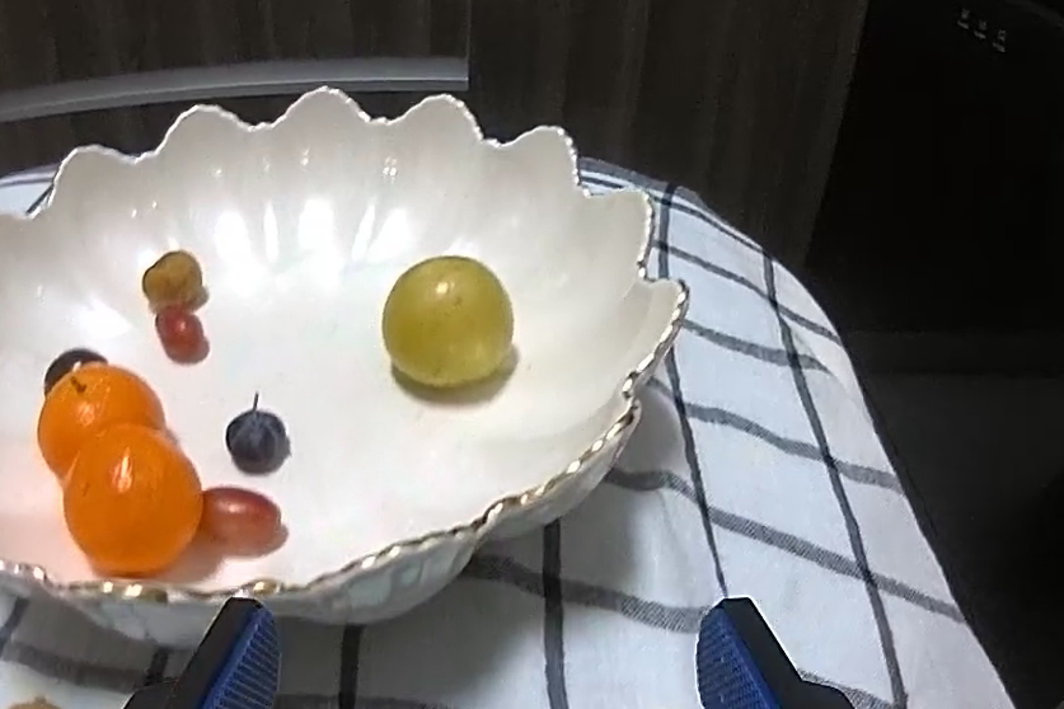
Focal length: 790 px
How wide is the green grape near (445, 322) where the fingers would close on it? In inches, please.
2in

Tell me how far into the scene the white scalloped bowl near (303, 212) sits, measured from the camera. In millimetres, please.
357mm

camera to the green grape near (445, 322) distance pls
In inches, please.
11in

